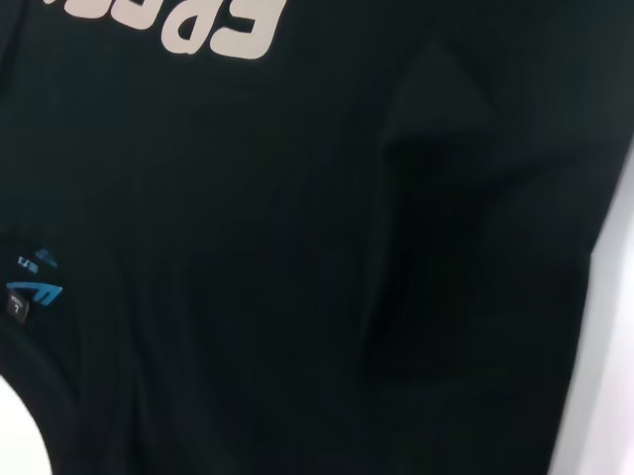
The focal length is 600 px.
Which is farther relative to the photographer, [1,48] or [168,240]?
[1,48]

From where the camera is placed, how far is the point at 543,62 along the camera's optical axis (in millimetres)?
223

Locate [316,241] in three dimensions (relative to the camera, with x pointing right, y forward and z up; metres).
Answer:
(-0.003, 0.246, -0.001)

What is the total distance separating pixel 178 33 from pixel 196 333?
0.504ft

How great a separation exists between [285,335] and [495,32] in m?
0.145

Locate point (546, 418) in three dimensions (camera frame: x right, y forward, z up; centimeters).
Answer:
(7.3, 19.8, -5.8)

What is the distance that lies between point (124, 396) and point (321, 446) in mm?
97

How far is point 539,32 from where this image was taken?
226mm

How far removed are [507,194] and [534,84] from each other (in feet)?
0.138

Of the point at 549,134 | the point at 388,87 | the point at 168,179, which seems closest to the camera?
the point at 549,134

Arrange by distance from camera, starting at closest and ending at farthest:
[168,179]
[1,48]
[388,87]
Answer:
[388,87], [168,179], [1,48]

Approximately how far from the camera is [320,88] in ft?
0.861

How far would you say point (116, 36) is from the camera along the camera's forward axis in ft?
1.067

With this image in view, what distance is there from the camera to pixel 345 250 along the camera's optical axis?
0.786 ft

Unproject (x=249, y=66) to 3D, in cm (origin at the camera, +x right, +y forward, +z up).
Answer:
(-3.5, 28.2, 8.1)

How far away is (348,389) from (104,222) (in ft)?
0.496

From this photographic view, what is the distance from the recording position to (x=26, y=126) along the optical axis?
13.35 inches

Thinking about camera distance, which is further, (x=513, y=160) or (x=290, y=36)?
(x=290, y=36)

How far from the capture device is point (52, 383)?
28.6cm

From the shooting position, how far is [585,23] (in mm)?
220

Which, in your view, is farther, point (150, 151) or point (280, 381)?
point (150, 151)

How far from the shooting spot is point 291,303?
245 mm

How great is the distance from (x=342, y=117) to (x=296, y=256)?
0.062 m
